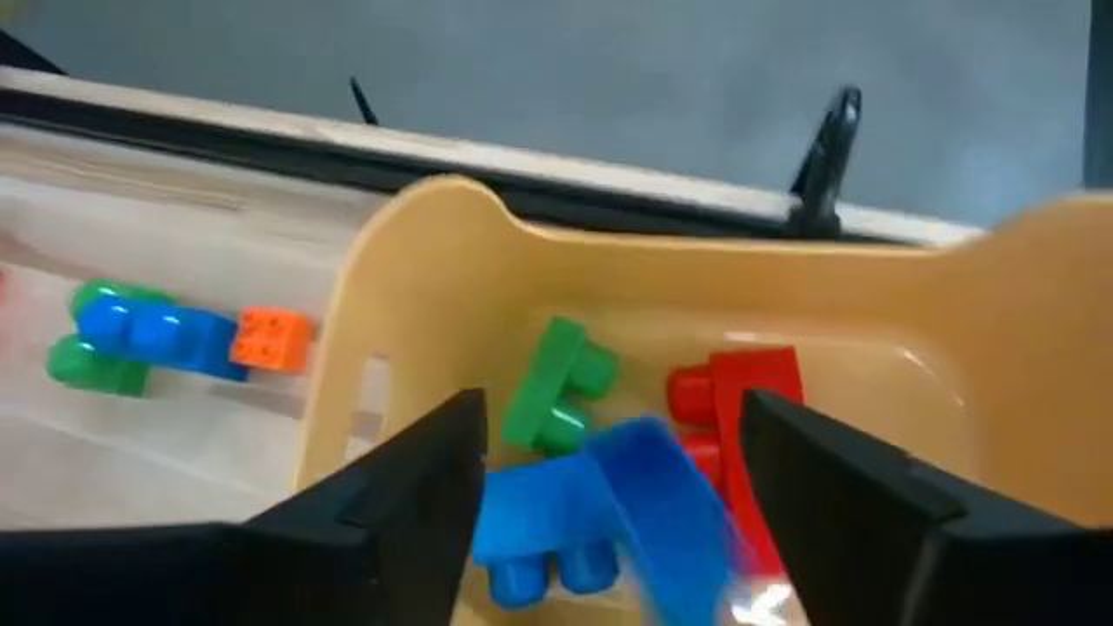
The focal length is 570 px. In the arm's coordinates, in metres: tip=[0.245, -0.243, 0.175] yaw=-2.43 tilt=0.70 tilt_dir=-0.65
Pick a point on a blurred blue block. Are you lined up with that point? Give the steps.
Blurred blue block: at (653, 513)
Where the gripper would land, going straight down: (646, 456)
Offset right in the image: about 0.002 m
Offset up in the image: about -0.021 m
Image right, in the arm's axes = (cos(yaw), sin(yaw)) = (cos(-2.43), sin(-2.43)) = (-0.757, -0.653)
Image up, in the arm's axes = (-sin(yaw), cos(yaw)) = (0.653, -0.757)
Move = offset right * image right + offset up * image up = 0.002 * (-0.757, -0.653) + (-0.021) * (0.653, -0.757) = (-0.015, 0.015) m
Target = tip + move = (0.245, -0.243) + (-0.015, 0.015) = (0.230, -0.228) m
Distance to move = sqrt((-0.015)^2 + 0.015^2) = 0.021 m
Lined up (within 0.02 m)? 0.021 >= 0.02, so no
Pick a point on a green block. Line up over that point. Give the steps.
Green block: at (560, 386)
Where the gripper would land, going straight down: (646, 456)
Offset right in the image: about -0.042 m
Offset up in the image: about 0.037 m
Image right, in the arm's axes = (cos(yaw), sin(yaw)) = (cos(-2.43), sin(-2.43)) = (-0.757, -0.653)
Image up, in the arm's axes = (-sin(yaw), cos(yaw)) = (0.653, -0.757)
Move = offset right * image right + offset up * image up = -0.042 * (-0.757, -0.653) + 0.037 * (0.653, -0.757) = (0.056, -0.001) m
Target = tip + move = (0.245, -0.243) + (0.056, -0.001) = (0.301, -0.244) m
Distance to move = sqrt(0.056^2 + (-0.001)^2) = 0.056 m
Lined up before the move (within 0.02 m)? 0.056 >= 0.02, so no
